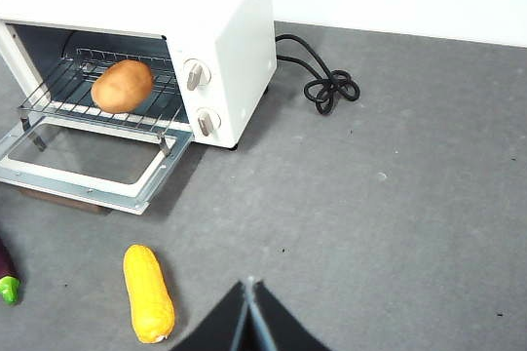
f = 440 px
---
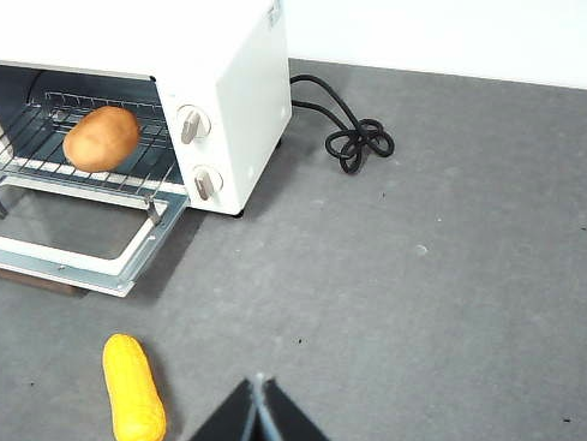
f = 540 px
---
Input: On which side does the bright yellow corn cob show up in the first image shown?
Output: Left.
